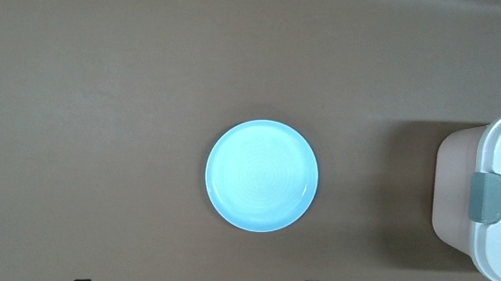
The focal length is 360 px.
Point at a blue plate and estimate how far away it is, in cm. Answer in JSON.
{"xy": [261, 177], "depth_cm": 60.4}
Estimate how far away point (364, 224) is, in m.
0.617
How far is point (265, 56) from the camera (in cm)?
60.0
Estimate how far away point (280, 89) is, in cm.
60.3
